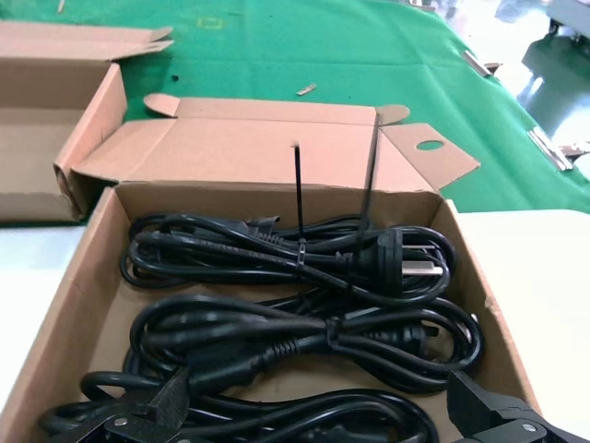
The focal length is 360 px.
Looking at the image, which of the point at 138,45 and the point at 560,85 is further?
the point at 560,85

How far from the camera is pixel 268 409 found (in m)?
0.192

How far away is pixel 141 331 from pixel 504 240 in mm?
293

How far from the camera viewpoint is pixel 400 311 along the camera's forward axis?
208 mm

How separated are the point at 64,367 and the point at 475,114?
0.506 metres

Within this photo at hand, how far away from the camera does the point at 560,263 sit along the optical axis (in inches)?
11.81

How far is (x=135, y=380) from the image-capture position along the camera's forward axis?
18.4cm

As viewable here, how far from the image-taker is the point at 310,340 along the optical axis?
200mm

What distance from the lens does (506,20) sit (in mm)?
3199

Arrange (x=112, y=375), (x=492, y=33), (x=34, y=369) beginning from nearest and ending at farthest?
1. (x=34, y=369)
2. (x=112, y=375)
3. (x=492, y=33)

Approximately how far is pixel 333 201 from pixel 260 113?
0.199 metres

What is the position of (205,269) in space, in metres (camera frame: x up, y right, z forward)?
(-0.029, -0.059, 0.233)

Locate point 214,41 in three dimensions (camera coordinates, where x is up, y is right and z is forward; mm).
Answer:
(275, -125, 543)

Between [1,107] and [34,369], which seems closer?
[34,369]

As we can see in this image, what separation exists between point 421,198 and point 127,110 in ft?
1.105

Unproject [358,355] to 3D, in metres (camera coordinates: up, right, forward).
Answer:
(-0.074, 0.034, 0.201)

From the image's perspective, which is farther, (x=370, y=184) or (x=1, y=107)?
(x=1, y=107)

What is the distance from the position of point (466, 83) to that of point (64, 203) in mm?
531

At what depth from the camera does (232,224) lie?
233 mm

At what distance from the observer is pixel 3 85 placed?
0.375 m

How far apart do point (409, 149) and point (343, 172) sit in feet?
0.296

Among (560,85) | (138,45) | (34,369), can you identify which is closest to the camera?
(34,369)

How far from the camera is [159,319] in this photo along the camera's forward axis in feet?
0.676
